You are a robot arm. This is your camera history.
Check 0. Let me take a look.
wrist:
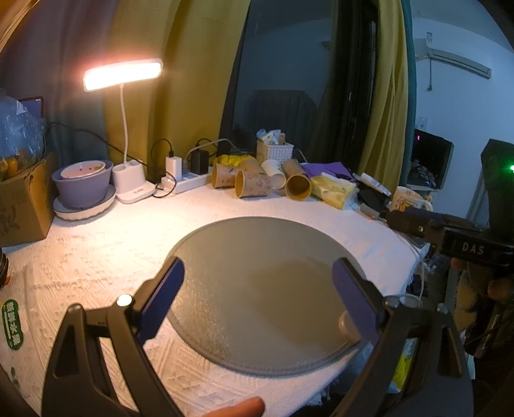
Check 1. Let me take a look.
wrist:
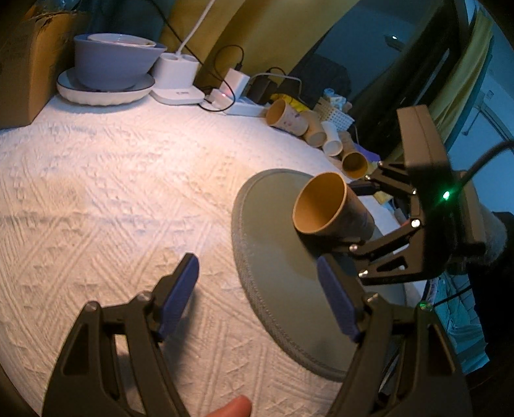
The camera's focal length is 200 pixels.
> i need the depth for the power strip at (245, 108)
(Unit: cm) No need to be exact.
39 cm
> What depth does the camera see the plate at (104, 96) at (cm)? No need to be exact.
17 cm
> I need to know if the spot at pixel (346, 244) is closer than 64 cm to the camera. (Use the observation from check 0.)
yep
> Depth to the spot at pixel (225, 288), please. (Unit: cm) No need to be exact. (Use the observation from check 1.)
14 cm
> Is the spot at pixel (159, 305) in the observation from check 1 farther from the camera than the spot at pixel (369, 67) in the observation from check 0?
nope
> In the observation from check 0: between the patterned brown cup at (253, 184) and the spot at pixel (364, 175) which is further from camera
the spot at pixel (364, 175)
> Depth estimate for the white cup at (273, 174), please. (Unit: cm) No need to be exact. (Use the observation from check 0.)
57 cm
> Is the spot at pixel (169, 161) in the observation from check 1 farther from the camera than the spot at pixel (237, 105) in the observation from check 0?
nope
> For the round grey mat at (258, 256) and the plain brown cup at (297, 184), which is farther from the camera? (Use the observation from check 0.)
the plain brown cup
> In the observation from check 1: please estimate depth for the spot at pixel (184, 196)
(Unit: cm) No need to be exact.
17 cm
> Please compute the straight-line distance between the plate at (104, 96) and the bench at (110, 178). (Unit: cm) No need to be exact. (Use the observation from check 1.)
14 cm
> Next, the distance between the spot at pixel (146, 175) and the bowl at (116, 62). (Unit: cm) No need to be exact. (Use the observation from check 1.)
18 cm
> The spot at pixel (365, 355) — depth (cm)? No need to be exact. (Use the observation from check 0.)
16 cm
